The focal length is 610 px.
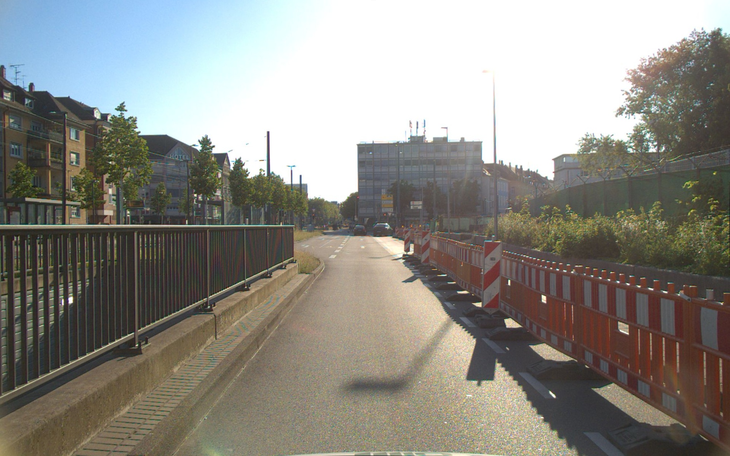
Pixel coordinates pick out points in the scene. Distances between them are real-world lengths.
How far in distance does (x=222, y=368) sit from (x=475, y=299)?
25.4ft

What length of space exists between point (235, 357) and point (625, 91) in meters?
69.4

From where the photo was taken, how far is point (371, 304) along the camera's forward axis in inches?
469

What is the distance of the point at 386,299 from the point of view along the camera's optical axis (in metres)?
12.8

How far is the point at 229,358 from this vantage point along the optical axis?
634 centimetres

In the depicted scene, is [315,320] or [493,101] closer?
[315,320]

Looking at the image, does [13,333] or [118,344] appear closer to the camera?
[13,333]

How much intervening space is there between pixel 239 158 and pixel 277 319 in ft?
111

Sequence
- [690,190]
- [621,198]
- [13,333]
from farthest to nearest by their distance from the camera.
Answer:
[621,198], [690,190], [13,333]

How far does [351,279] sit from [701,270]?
9840 millimetres

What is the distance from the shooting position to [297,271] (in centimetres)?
1647

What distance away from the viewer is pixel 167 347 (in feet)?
17.7

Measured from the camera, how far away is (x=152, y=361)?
499cm

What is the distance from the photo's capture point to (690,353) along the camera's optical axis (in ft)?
14.7

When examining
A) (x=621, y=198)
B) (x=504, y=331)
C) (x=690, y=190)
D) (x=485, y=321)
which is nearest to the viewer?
(x=504, y=331)

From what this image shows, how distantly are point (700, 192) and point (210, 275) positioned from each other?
505 inches

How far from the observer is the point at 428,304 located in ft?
39.5

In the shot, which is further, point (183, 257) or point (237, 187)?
point (237, 187)

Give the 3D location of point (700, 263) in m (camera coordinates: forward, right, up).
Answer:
(9.69, 5.19, -0.60)

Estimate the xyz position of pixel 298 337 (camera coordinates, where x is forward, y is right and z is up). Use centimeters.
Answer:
(837, -99, -147)

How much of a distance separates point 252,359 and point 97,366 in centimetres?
249

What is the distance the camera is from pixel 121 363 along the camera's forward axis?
15.5 feet

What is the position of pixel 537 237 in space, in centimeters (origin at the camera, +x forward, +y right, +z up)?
(2110, 573, -44)
